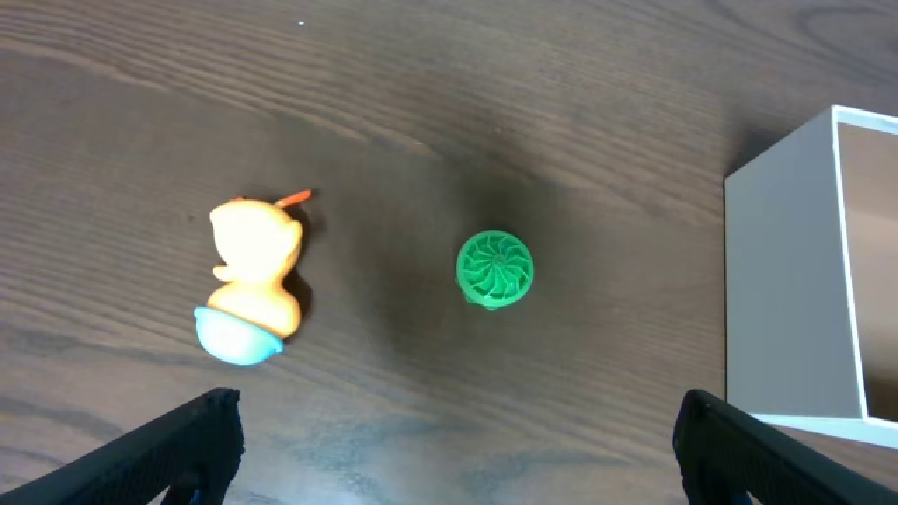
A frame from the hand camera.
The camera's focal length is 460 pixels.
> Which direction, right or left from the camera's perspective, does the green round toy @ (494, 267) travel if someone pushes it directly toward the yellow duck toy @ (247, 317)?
left
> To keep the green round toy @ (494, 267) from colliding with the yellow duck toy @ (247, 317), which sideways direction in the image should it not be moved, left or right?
left
